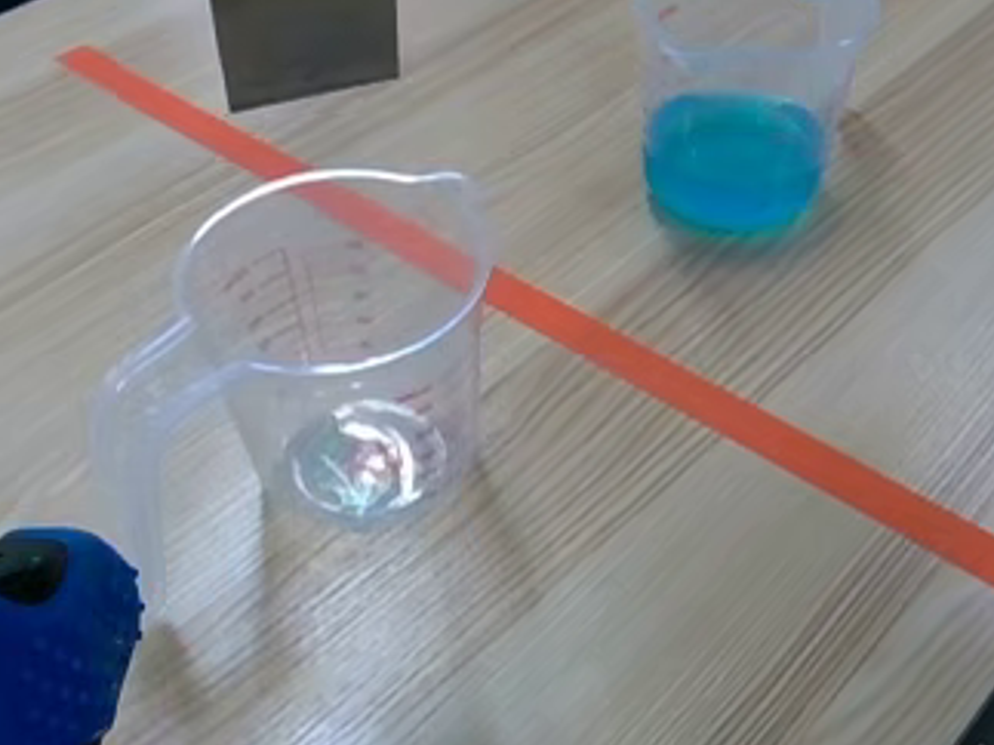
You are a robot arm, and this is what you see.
Planning a pinch grasp on the blue liquid: how wide is it? Measure in inches. Tell me briefly.
Answer: The estimated width of the blue liquid is 2.8 inches.
Let me know the depth of the blue liquid. Measure in inches. Tell me briefly.
Answer: In this image, the depth of the blue liquid is roughly 18.6 inches.
Need depth of the strip from the camera. Measure in inches. Tell me briefly.
Answer: Looking through the camera, the strip is about 15.6 inches away.
